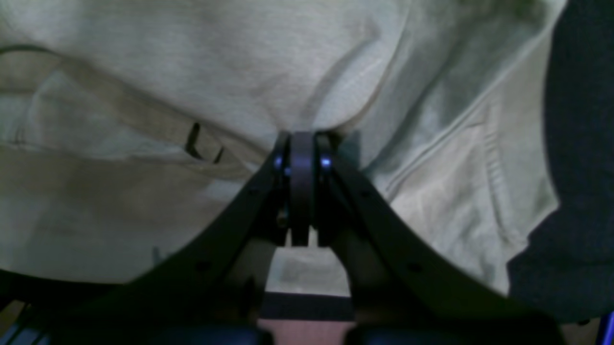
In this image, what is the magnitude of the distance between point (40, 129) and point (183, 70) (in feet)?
0.259

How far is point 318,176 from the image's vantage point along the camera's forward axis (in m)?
0.096

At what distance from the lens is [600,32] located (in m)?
0.114

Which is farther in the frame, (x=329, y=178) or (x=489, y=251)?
(x=489, y=251)

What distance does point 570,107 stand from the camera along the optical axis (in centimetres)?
12.6

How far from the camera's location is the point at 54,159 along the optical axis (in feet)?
0.437

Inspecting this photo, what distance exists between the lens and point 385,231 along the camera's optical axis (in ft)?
0.222

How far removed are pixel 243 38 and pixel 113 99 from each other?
7.2 cm

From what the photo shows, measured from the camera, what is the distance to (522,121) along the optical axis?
0.412 feet

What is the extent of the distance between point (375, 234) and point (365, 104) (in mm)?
73

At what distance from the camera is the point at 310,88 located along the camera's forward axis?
0.113 m

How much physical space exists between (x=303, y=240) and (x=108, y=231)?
0.123 meters

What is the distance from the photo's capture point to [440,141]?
0.406 feet

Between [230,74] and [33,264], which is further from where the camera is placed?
[33,264]

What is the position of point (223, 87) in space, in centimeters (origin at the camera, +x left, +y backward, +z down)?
(3.6, -11.3, -3.6)

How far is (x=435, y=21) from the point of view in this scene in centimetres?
11.3

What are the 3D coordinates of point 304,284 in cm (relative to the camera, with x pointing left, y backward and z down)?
(0.2, -15.8, 6.7)

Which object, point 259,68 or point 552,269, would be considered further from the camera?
point 552,269

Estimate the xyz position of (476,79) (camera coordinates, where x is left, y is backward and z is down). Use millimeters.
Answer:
(-74, -115, -41)

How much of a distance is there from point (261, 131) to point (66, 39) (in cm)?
8.9

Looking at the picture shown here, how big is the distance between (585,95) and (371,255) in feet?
0.468
